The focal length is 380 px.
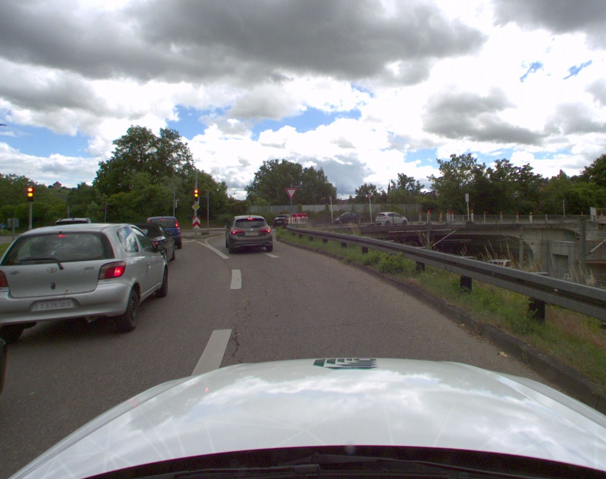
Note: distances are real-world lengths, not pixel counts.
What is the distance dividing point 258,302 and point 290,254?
7.73 meters

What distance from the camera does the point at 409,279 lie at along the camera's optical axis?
25.4 ft

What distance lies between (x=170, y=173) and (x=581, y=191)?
61316 mm

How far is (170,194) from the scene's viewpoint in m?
46.2

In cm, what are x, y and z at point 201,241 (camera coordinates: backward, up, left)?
(-2267, -10, 576)

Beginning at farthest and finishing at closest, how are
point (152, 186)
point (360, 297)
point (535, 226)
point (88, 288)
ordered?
point (152, 186), point (535, 226), point (360, 297), point (88, 288)

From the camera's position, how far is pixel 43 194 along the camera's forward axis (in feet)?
233

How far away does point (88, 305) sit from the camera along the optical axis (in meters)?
5.24

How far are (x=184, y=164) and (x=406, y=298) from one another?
178ft

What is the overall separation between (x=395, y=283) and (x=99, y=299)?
5317mm

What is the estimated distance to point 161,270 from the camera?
7652 mm

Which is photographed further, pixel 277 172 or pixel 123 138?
pixel 277 172

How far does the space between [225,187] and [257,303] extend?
4419 cm

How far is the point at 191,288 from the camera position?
863 centimetres

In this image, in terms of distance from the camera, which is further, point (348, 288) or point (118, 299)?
point (348, 288)

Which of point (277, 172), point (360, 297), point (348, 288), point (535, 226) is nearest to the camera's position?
point (360, 297)

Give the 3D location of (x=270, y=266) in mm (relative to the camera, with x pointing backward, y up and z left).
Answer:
(-11617, -780, 922)

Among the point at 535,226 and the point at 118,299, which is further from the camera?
the point at 535,226

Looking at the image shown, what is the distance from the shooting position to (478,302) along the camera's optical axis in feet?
19.1

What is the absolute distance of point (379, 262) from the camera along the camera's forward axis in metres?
10.0

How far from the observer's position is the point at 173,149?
55.5m

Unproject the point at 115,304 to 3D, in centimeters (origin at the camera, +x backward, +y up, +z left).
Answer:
(-532, -82, 241)

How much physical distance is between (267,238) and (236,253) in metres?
1.43
